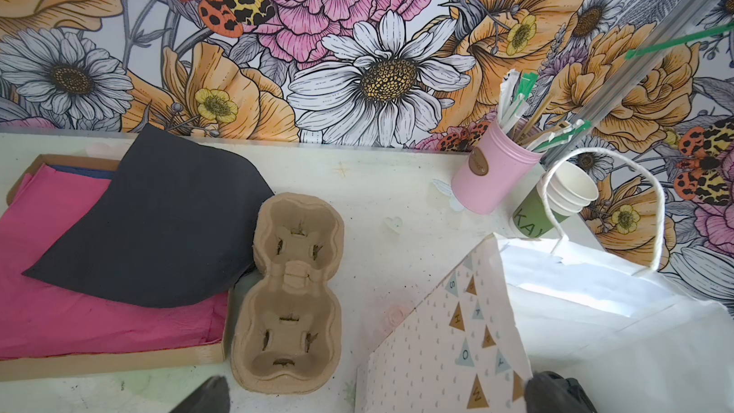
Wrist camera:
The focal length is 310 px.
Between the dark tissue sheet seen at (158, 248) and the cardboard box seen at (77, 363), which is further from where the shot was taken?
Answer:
The farther one is the dark tissue sheet.
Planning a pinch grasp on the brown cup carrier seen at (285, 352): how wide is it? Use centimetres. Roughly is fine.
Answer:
Somewhere near 9 centimetres.
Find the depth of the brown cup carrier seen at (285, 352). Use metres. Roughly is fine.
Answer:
Close to 0.33 metres.
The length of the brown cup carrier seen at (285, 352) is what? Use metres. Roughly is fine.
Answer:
Roughly 0.21 metres.
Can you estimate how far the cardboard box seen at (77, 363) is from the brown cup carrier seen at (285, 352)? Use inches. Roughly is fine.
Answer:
It's about 7 inches.
